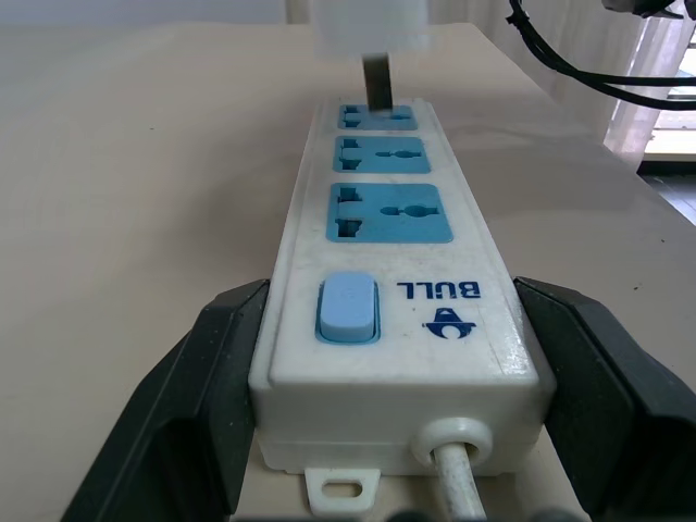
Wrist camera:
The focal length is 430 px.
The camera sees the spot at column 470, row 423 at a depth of 78 millimetres.
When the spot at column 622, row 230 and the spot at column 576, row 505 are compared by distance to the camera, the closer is the spot at column 576, row 505.
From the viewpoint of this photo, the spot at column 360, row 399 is 76 millimetres away.
